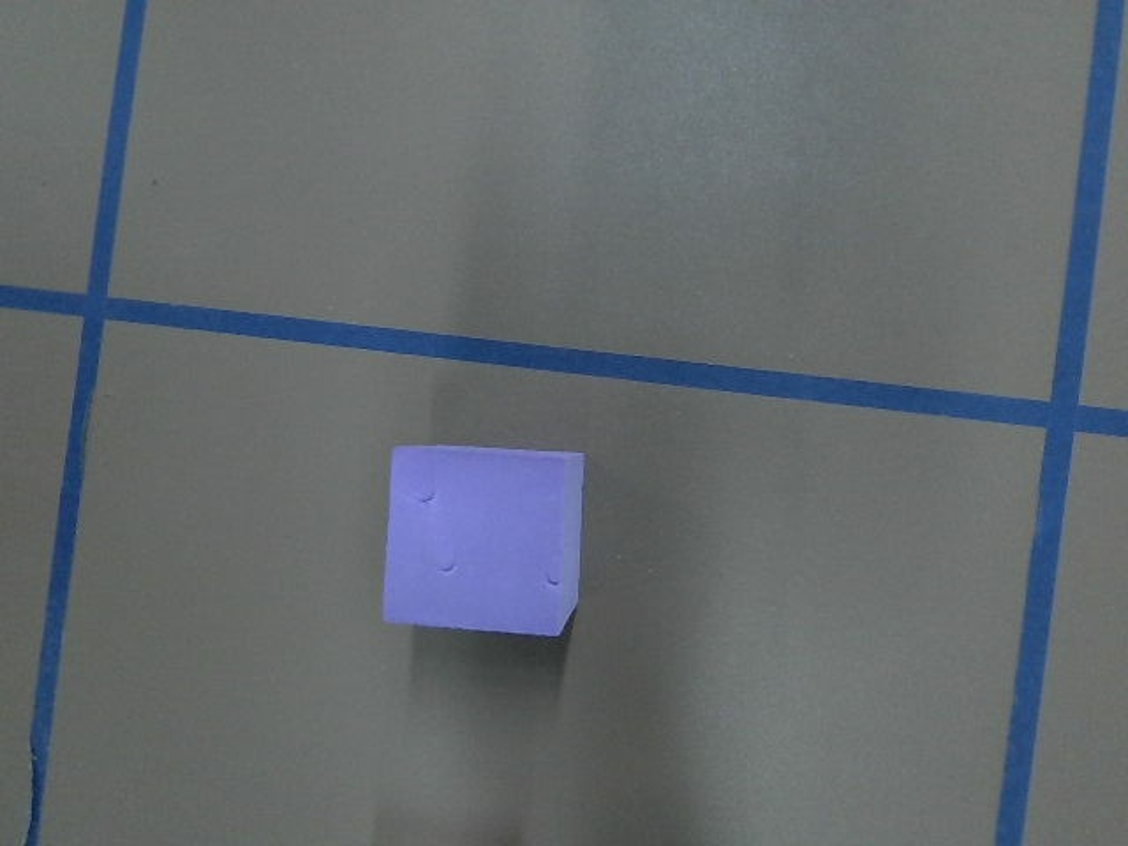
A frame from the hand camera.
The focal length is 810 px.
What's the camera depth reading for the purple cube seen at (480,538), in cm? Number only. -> 27.7
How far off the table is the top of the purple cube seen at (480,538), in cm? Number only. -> 6.2
